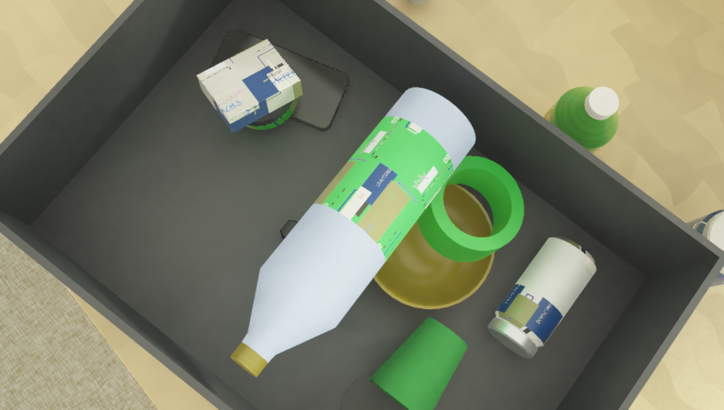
| the bottle at (354, 225) vs the spot at (172, 194) closest | The bottle at (354, 225). |
| estimated depth of the box at (250, 84) | 82.2 cm. |
| the bottle at (354, 225) to the spot at (112, 8) dist | 44.8 cm. |
| Distance (the box at (250, 84), the cup at (421, 366)) | 34.1 cm. |
| measured depth of the spot at (231, 385) | 85.2 cm. |
